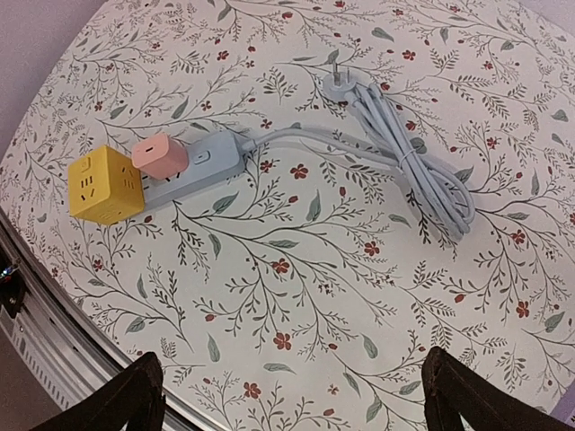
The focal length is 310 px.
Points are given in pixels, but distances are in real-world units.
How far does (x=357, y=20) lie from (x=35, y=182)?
0.544 m

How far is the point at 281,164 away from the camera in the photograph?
314 millimetres

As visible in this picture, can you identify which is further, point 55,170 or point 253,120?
point 55,170

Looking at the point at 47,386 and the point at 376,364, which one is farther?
the point at 47,386

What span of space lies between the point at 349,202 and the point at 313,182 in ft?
0.134

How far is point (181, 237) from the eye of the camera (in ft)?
1.036

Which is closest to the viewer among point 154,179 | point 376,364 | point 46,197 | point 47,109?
point 376,364

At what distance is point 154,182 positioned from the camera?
30.3 cm

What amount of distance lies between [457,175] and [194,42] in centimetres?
37.9

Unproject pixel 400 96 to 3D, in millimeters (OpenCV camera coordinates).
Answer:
(123, -130, 308)

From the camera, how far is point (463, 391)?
65mm

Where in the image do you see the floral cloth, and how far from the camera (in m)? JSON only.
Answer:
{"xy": [269, 296], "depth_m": 0.289}

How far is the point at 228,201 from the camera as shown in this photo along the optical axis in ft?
1.034

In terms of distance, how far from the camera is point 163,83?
0.367 m

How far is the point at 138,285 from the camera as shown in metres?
0.314

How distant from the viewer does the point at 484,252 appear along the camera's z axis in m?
0.261

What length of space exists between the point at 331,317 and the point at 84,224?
0.329 metres

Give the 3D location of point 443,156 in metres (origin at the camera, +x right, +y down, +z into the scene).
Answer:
(0.160, -0.059, 0.287)
